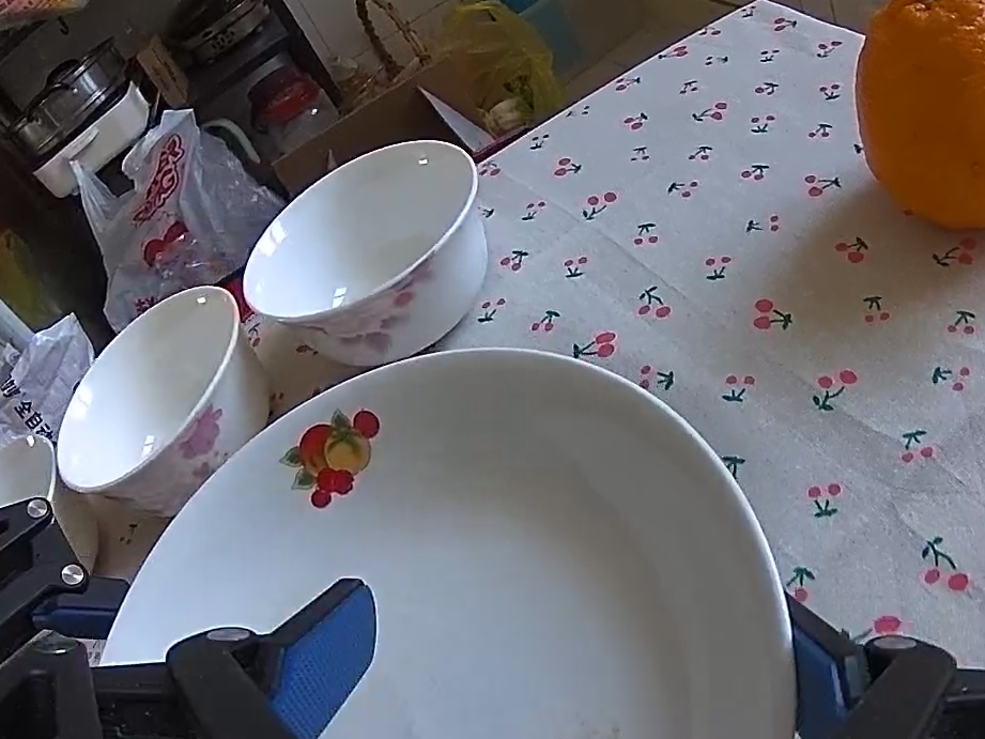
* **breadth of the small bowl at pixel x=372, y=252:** 0.10 m.
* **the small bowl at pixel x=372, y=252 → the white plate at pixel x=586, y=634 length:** 0.26 m.
